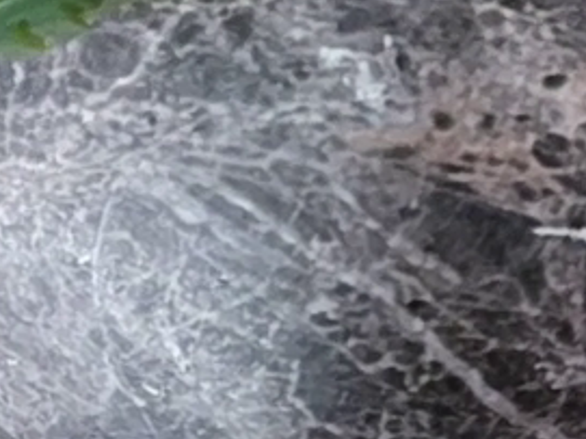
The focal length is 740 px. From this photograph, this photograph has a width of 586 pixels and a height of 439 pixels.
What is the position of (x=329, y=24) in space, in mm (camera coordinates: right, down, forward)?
(4, -21, 78)

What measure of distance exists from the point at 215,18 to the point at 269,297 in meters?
0.032

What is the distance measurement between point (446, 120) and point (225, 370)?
0.132 feet

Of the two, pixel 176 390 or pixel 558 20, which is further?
pixel 176 390

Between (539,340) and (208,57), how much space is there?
0.161ft

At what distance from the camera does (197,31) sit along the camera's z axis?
3.20 inches

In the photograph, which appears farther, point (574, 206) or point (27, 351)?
point (27, 351)

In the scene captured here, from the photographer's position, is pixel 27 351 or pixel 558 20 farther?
pixel 27 351

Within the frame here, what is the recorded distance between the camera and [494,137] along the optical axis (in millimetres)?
76

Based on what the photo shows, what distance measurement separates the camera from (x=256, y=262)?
8.6cm

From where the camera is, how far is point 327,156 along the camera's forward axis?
81mm

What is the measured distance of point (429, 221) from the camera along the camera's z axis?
0.080 meters

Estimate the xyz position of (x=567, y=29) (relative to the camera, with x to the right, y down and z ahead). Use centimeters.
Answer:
(2.8, -2.0, 7.2)

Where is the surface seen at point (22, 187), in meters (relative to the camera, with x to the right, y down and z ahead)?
(-0.035, -0.004, 0.091)

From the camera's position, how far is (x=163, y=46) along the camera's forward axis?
0.271 feet

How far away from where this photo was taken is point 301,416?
89mm

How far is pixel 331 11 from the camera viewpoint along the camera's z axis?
77 millimetres

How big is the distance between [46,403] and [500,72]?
7.3 cm

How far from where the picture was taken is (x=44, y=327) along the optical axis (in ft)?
0.313

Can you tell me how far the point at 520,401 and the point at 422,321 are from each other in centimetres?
1.5
